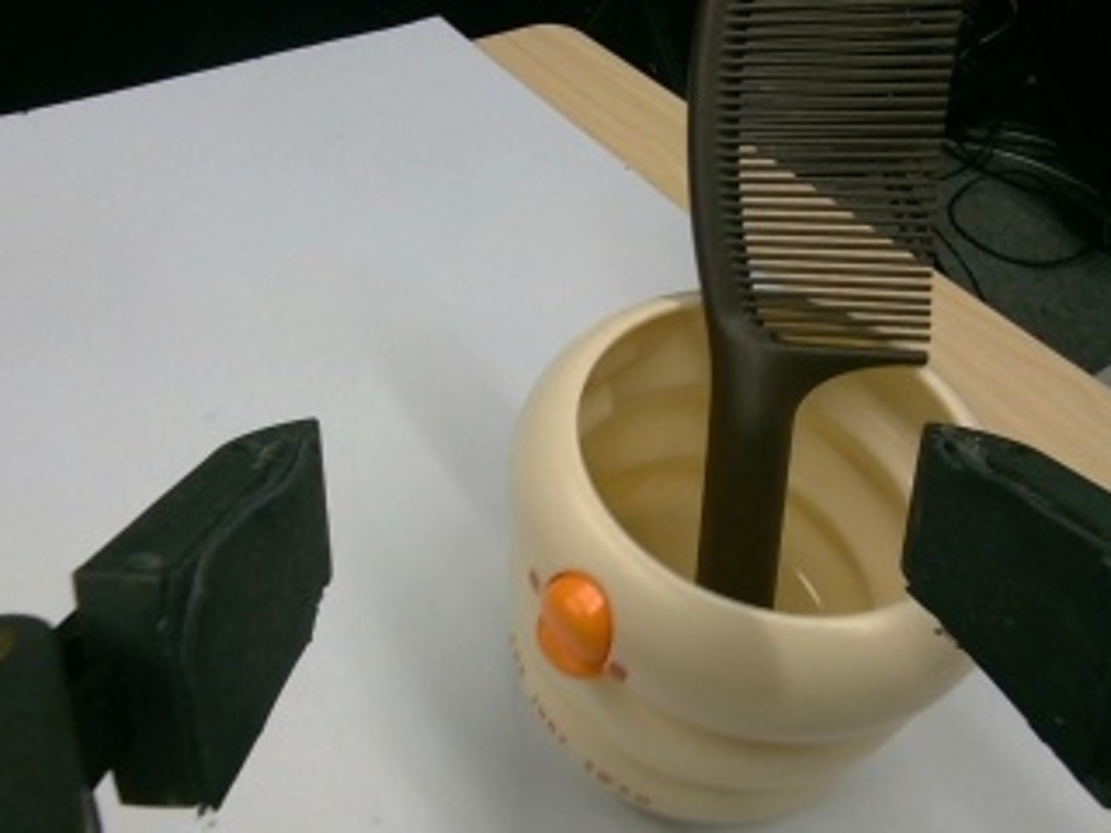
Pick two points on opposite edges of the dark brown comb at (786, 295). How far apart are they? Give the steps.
True size ≈ 4.8 cm
Edge pixels: (702, 286), (930, 311)
Size in pixels = √((930 - 702)² + (311 - 286)²) = 229 px
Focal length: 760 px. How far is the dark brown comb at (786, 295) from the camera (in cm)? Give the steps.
Depth = focal length × true size / size in pixels = 760 × 4.8 / 229 = 15.9 cm
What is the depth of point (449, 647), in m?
0.219
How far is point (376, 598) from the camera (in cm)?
22.8
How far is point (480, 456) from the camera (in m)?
0.264
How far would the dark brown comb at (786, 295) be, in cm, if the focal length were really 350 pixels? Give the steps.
Depth = focal length × true size / size in pixels = 350 × 4.8 / 229 = 7.3 cm
